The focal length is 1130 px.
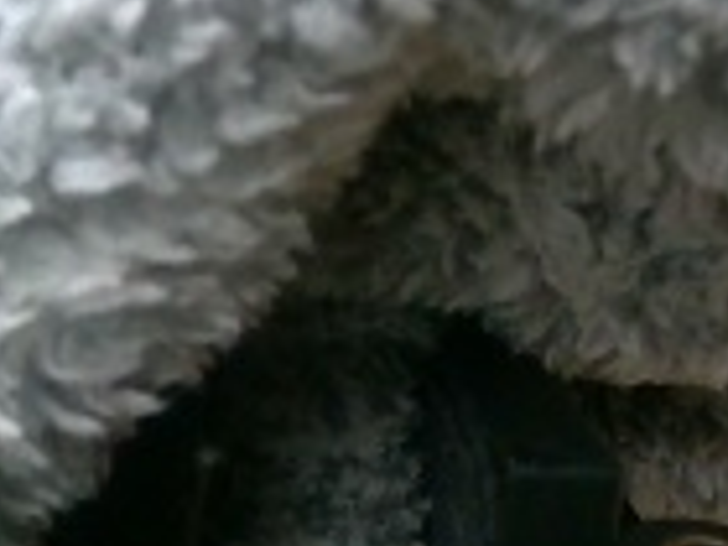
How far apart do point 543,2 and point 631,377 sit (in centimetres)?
3.4

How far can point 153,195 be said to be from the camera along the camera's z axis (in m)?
0.063

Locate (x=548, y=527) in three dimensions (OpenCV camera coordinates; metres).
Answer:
(0.012, 0.017, 0.077)

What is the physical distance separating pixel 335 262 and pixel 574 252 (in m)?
0.018

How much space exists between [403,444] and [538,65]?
0.034m

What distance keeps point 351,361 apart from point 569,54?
3.2 centimetres

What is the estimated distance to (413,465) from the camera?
3.61 inches

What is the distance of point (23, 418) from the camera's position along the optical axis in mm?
64

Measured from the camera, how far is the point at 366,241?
0.087 meters

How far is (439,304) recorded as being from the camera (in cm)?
9.1

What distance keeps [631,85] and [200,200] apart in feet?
0.090

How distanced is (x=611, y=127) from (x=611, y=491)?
2.4 cm

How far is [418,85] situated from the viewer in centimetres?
7.4

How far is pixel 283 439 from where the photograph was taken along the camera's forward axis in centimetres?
9.1

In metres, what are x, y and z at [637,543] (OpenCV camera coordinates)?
(0.017, 0.018, 0.076)

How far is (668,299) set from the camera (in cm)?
8.6

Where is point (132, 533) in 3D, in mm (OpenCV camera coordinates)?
(-16, 18, 76)

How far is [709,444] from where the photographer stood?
0.349 feet

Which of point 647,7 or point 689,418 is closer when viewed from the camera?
point 647,7
